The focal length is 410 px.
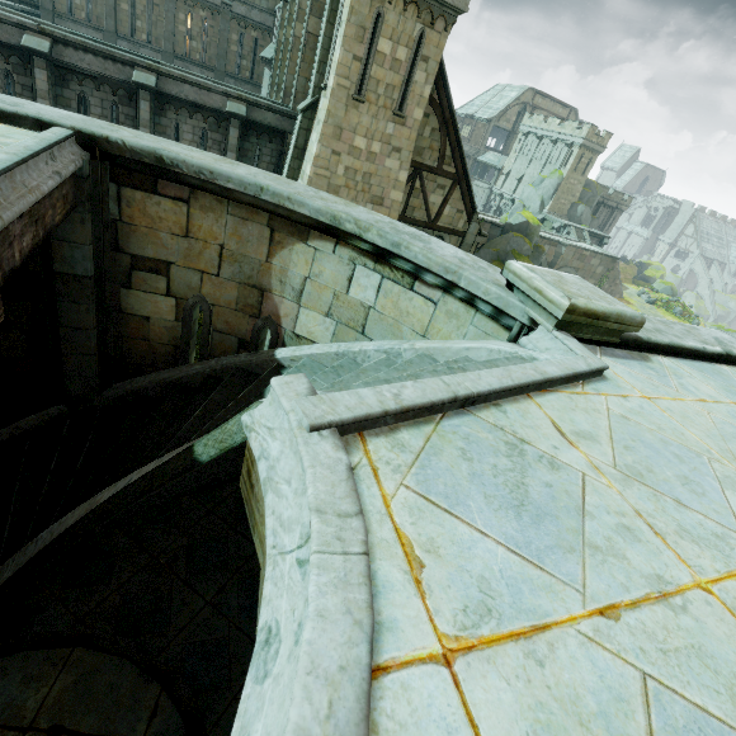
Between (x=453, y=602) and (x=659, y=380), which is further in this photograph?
(x=659, y=380)

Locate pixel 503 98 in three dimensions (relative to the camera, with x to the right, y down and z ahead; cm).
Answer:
(2159, -4309, 6364)

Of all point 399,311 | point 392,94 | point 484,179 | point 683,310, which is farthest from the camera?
point 484,179

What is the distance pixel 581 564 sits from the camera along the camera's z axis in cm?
150

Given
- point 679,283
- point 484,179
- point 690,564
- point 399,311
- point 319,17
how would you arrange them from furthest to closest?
point 679,283 → point 484,179 → point 319,17 → point 399,311 → point 690,564

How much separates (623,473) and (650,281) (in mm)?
74418

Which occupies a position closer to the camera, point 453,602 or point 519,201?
point 453,602

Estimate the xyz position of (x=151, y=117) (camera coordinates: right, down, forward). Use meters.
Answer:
(-8.40, -9.75, 15.73)

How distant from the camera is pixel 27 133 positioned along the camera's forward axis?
12.6 feet

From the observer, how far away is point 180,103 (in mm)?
16073

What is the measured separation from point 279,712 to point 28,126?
5.34 metres

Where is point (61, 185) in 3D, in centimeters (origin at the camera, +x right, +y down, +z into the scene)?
(-278, -166, 370)

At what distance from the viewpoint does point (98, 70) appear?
48.3ft

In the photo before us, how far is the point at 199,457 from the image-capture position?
282cm

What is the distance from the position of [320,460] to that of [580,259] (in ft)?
174

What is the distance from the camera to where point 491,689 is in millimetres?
1066

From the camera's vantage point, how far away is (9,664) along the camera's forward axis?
4.19 meters

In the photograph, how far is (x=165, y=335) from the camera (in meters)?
5.66

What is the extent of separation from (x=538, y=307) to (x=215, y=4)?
33.7 m

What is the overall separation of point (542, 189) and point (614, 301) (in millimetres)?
58756

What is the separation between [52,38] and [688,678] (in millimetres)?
21205

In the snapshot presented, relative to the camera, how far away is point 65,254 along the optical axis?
14.7 feet

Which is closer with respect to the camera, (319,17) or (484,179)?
(319,17)
